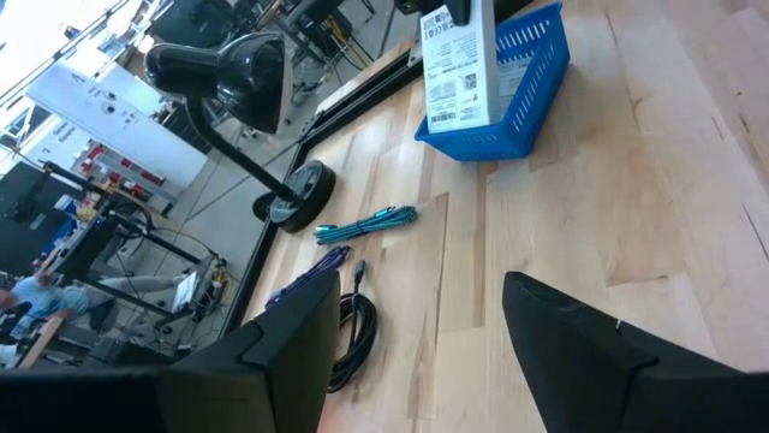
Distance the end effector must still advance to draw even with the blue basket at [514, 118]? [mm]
~242 mm.
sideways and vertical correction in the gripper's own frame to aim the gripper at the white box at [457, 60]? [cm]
Right: 5.1 cm; up: 7.1 cm.
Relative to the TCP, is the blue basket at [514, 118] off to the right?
Yep.
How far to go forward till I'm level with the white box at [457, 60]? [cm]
~28.0 cm.
